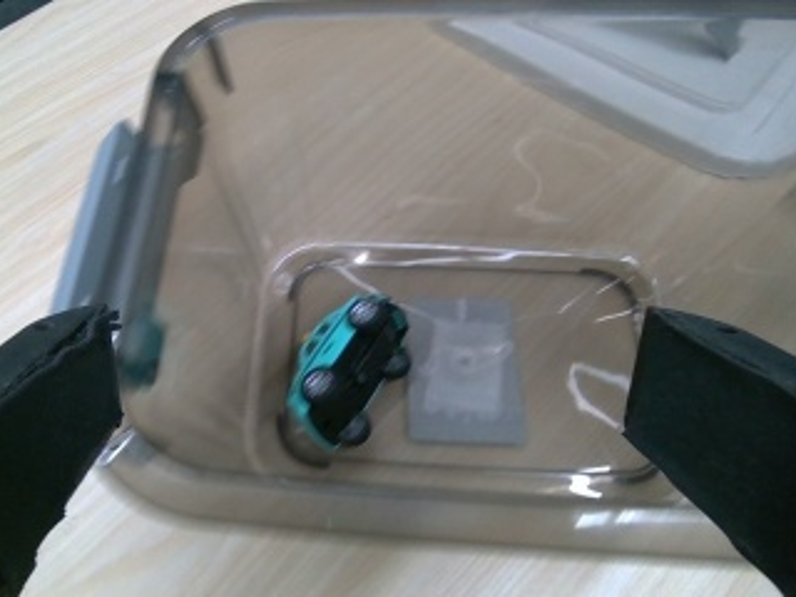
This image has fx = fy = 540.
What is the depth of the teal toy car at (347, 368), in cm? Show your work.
Physical size ≈ 6.9 cm
Edges: (306, 435), (390, 300)
Size in the image = √((390 - 306)² + (435 - 300)²) = 159 px
Depth = focal length × physical size / size in the image = 540 × 6.9 / 159 = 23.4 cm
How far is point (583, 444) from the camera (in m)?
0.24
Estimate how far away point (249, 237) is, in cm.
29.1
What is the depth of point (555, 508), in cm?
22.9
